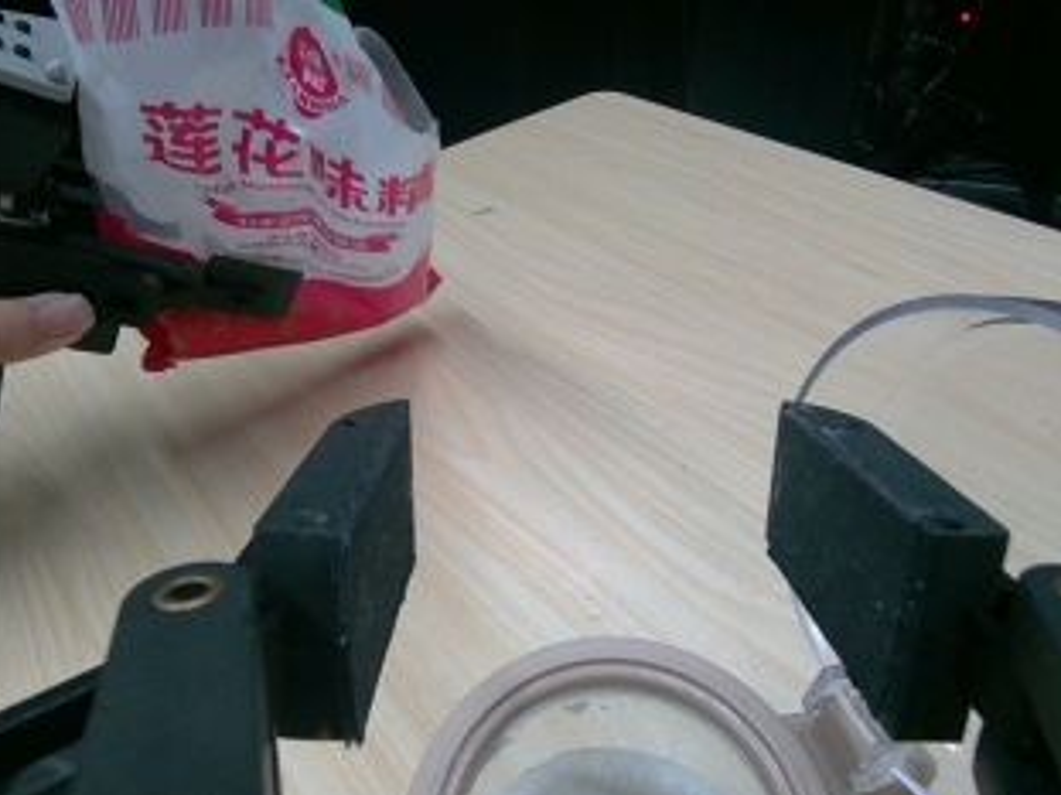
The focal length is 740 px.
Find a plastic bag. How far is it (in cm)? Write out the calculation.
Position in the image: (257, 127)
Opposite edges: (100, 186), (435, 124)
Apparent size = sqrt((435 - 100)^2 + (186 - 124)^2) = 341 px
Actual size ≈ 12.9 cm
Depth = focal length * actual size / apparent size = 740 * 12.9 / 341 = 28.0 cm
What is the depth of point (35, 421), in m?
0.375
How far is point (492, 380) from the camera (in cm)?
36.9
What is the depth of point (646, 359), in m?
0.372
